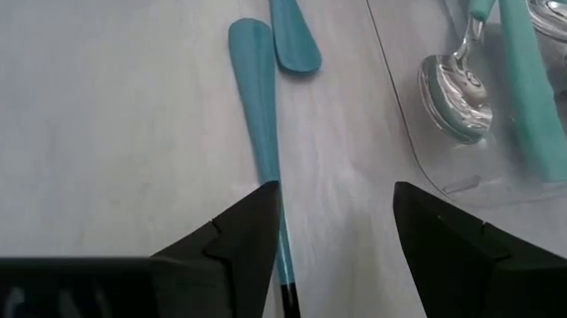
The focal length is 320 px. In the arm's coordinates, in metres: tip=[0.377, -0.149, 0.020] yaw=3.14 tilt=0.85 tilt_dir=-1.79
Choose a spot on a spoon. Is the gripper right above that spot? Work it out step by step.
Spoon: pixel (453, 88)
Where the gripper would land: (318, 212)
Gap right in the image ≈ 0.057 m
Gap up in the image ≈ 0.053 m
Image right, in the arm's axes = (cos(yaw), sin(yaw)) = (cos(3.14), sin(3.14)) = (-1.000, 0.002)
Image up, in the arm's axes = (-sin(yaw), cos(yaw)) = (-0.002, -1.000)
Move = gap right · image right + gap up · image up = 0.057 · (-1.000, 0.002) + 0.053 · (-0.002, -1.000) = (-0.057, -0.053) m
New position = tip + move = (0.377, -0.149) + (-0.057, -0.053) = (0.320, -0.202) m
Distance to move = √((-0.057)² + (-0.053)²) = 0.078 m
Lined up (within 0.02 m)? 0.078 ≥ 0.02, so no
